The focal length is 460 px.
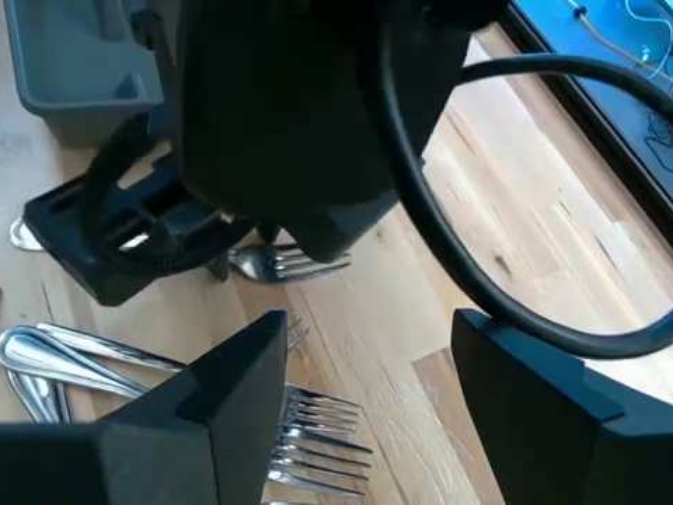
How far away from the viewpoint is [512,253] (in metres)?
0.36

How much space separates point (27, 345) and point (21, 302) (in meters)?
0.02

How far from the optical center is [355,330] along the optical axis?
0.937 ft

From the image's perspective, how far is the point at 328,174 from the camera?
0.354 ft

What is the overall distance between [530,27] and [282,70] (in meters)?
0.53

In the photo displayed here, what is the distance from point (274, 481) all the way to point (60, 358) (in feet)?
0.41

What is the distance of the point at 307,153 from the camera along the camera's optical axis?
101 mm

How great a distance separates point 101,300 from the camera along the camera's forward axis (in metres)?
0.17

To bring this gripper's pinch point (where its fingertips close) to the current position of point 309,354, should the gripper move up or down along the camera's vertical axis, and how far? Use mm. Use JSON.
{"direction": "down", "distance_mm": 41}

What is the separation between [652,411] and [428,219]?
1.75 inches

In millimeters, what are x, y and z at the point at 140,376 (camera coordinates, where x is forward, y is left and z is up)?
(235, 102, -65)

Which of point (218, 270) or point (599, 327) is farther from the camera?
point (599, 327)

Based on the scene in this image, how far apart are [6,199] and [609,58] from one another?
9.353 ft

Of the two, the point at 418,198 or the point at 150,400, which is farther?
the point at 418,198

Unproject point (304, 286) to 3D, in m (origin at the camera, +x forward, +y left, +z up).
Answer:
(0.289, 0.020, -0.022)

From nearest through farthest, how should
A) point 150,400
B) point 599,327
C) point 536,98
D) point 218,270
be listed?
point 150,400
point 218,270
point 599,327
point 536,98

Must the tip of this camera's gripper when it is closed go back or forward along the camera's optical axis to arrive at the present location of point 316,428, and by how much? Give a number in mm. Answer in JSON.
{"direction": "forward", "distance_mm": 140}

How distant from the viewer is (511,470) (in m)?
0.08

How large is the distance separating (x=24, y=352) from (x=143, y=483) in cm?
23.3

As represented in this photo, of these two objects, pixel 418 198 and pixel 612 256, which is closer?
pixel 418 198

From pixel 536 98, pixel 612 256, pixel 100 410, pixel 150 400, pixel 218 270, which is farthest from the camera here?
pixel 536 98

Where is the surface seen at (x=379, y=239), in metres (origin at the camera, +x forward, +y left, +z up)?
(0.326, -0.031, 0.010)

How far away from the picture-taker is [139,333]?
245 mm

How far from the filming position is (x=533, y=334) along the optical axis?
0.09m

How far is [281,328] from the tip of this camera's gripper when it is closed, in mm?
27

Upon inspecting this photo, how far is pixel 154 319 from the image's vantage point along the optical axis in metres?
0.25

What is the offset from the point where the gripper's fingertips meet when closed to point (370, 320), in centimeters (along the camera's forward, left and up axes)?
(18.3, -1.2, -2.5)
